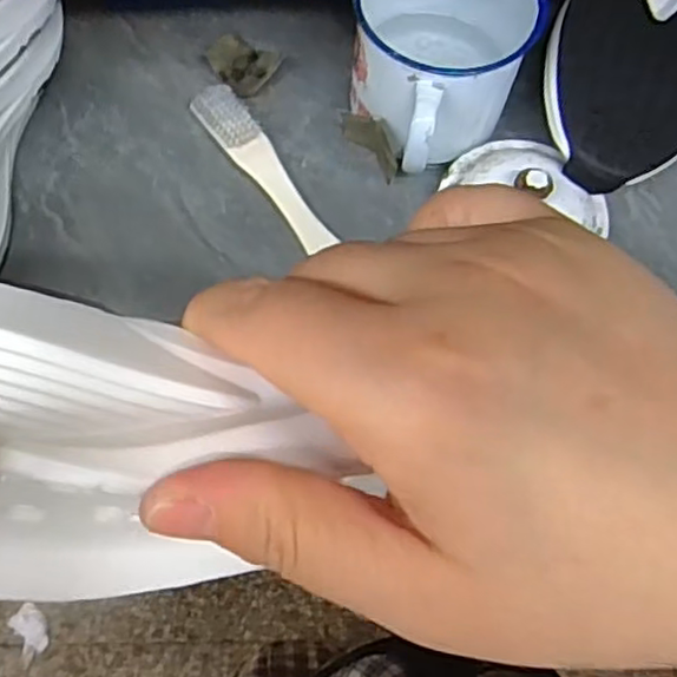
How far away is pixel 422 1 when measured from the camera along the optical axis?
46.9 cm

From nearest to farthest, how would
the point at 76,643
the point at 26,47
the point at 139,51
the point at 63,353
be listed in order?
the point at 63,353, the point at 26,47, the point at 139,51, the point at 76,643

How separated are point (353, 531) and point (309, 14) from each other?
0.472 metres

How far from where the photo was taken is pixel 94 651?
1263 millimetres

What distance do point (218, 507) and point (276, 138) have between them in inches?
15.39

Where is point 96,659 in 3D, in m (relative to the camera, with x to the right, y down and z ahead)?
(-0.399, 0.527, 1.258)

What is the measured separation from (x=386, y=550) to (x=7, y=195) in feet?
1.310

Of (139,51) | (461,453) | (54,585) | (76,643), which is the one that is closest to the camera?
(461,453)

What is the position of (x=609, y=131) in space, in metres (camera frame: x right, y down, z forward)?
(0.157, -0.121, 0.452)

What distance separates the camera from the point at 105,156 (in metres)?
0.491

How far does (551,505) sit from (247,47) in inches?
18.32

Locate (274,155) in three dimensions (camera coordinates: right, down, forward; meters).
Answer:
(-0.041, -0.117, 0.483)

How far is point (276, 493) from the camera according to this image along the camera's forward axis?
5.48 inches

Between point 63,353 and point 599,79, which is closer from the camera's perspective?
point 63,353

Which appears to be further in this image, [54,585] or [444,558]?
[54,585]

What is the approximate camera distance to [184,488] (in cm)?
14.2

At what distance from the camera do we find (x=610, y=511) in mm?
127

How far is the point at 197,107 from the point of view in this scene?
1.623ft

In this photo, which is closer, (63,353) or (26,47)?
(63,353)

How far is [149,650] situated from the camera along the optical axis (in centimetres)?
127.3

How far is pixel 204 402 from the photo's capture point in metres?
0.161

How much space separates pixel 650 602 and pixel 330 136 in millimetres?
416

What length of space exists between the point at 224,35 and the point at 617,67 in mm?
259
